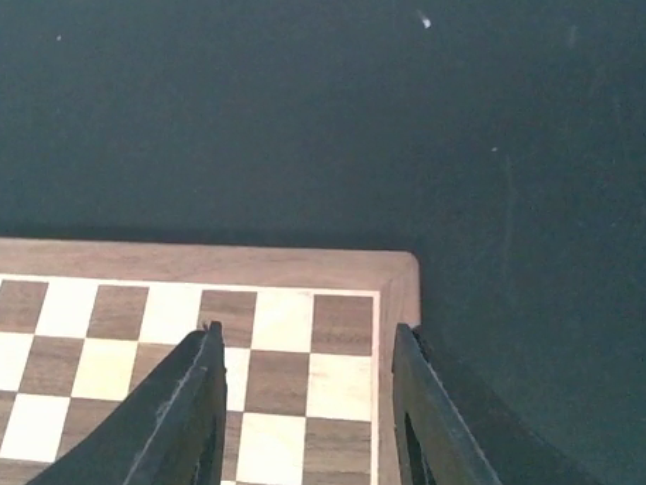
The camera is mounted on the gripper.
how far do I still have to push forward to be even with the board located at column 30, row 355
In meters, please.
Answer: Approximately 0.147 m.
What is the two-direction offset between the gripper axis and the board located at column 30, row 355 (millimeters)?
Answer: 147 mm left, 150 mm down.
